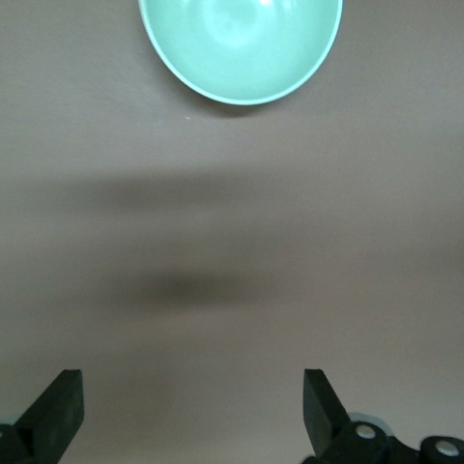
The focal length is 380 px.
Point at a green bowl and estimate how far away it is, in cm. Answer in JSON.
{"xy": [241, 43], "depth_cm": 28.8}
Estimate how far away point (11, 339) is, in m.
0.334
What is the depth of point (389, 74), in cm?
31.8
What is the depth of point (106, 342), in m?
0.347
